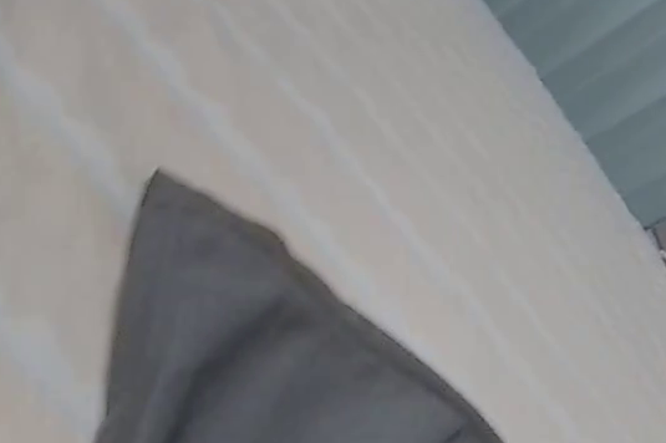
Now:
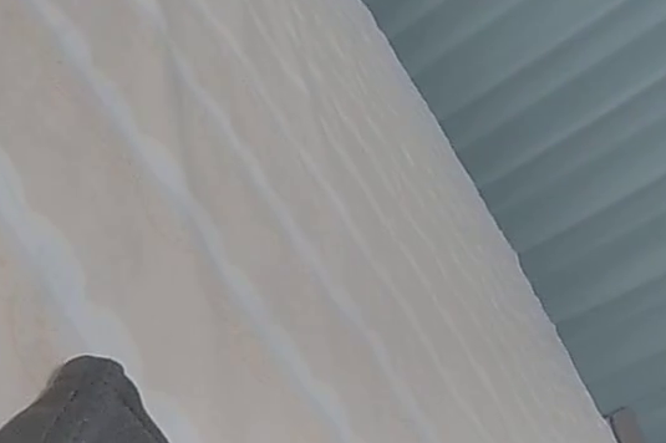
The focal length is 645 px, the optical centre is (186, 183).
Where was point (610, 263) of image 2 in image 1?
[634, 78]
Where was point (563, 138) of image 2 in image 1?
out of view
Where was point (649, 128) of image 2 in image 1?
out of view
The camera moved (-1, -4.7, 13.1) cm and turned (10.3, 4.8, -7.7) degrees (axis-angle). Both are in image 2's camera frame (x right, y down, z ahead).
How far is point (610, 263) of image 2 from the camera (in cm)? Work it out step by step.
Match in image 1: (634, 78)
Lens distortion: too large to triangulate
Depth by eye: about 132.2 cm
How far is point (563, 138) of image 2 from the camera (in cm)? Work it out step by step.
Match in image 1: out of view, so can't triangulate
Depth by eye: about 129.6 cm
